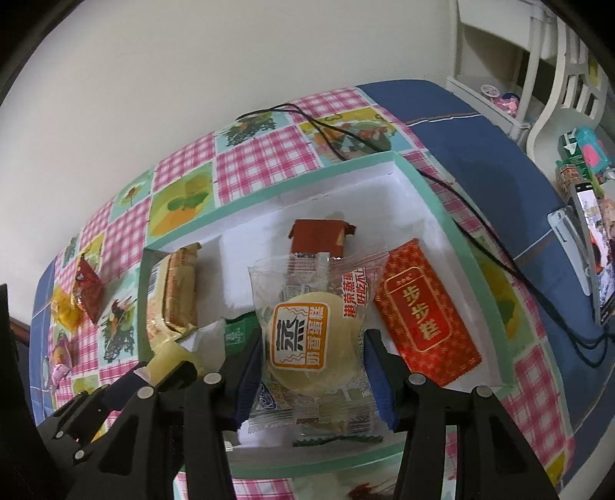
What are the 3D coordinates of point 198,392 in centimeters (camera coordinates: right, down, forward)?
(-3.7, 4.0, 6.5)

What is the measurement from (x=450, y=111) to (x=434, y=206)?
0.259 metres

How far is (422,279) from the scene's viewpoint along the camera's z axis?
6.52 inches

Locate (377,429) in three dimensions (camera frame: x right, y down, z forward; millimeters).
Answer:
(48, 114, 138)

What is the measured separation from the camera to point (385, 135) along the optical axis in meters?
0.254

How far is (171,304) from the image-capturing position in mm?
172

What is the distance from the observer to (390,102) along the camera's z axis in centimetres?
29.2

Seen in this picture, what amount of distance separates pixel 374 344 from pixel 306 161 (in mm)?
228

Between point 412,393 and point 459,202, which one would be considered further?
point 459,202

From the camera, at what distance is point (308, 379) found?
95 millimetres

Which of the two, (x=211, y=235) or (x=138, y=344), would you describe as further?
(x=211, y=235)

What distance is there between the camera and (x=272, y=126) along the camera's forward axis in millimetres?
303

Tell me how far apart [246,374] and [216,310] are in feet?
0.451

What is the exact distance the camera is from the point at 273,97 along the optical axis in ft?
1.081

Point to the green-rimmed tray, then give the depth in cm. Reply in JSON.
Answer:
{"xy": [434, 200], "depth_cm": 17.5}

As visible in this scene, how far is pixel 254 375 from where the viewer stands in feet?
0.285

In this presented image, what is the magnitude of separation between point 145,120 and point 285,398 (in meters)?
0.459
